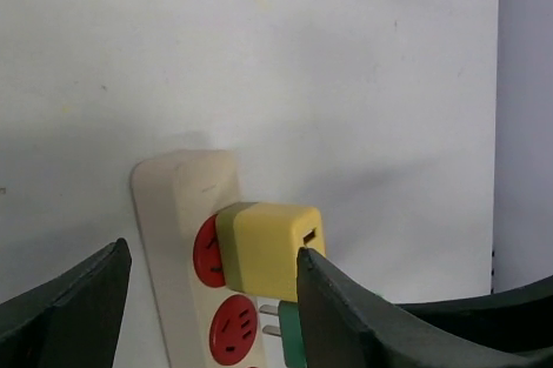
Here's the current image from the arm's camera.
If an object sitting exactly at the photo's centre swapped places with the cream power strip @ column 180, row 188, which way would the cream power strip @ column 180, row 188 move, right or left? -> right
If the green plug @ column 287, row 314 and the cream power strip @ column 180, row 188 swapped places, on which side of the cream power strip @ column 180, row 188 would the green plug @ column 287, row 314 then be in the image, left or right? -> left
